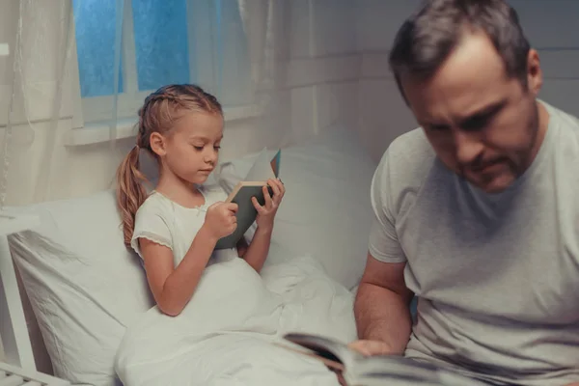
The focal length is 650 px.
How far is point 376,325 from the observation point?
1118mm

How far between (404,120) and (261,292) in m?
1.23

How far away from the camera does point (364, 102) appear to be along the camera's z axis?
235cm

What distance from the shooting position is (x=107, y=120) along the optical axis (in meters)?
1.35

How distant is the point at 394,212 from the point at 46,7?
0.73m

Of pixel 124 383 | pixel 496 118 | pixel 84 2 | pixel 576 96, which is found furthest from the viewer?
pixel 576 96

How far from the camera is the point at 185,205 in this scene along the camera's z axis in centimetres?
127

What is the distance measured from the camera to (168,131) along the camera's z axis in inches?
49.4

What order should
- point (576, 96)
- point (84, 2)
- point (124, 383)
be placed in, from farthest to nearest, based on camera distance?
point (576, 96) > point (84, 2) > point (124, 383)

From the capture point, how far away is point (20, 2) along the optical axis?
1.15m

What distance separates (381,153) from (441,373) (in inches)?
59.8

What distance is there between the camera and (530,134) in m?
0.82

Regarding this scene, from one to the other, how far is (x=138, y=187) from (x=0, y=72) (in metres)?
0.32

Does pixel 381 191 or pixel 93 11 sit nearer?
pixel 381 191

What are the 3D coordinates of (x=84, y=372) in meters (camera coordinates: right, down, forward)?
(-0.35, 0.31, 1.12)

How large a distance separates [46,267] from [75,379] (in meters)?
0.20

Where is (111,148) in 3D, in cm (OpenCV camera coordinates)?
(-37, -9, 135)

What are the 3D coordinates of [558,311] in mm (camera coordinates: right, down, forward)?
(382, 168, 930)

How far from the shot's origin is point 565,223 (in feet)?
2.96

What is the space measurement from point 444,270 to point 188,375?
421 mm

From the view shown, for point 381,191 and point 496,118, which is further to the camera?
point 381,191

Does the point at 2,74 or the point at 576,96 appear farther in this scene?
the point at 576,96

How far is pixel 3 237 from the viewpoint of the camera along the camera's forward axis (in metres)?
1.07
